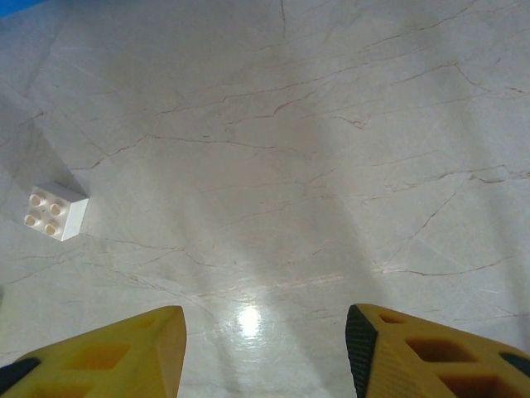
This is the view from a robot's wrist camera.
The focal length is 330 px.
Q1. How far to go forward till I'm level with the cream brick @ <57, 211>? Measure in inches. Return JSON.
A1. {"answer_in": 5.1}

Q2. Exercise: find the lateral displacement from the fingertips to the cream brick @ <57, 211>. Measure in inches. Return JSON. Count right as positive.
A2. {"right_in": -5.7}

